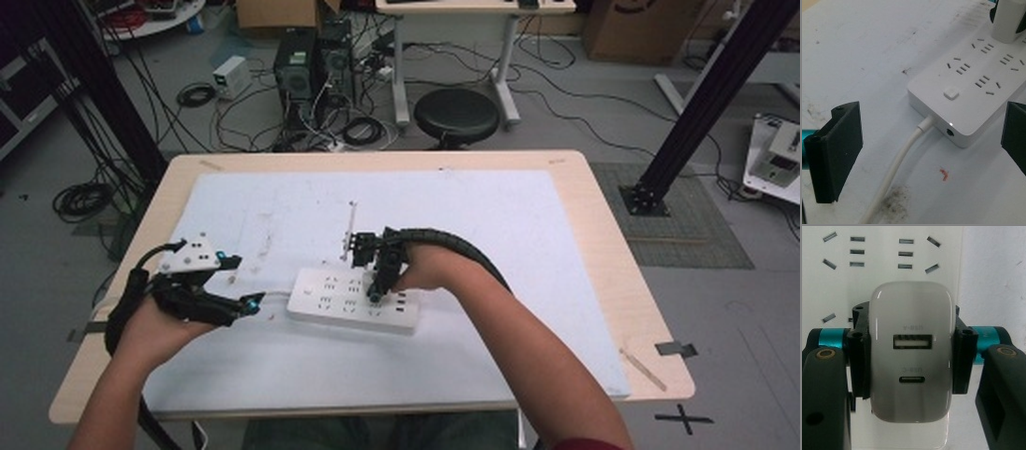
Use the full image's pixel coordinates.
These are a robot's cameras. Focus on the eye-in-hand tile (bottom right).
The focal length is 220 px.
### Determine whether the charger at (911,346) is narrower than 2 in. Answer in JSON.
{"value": true}

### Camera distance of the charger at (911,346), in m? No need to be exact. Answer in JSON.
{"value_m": 0.09}

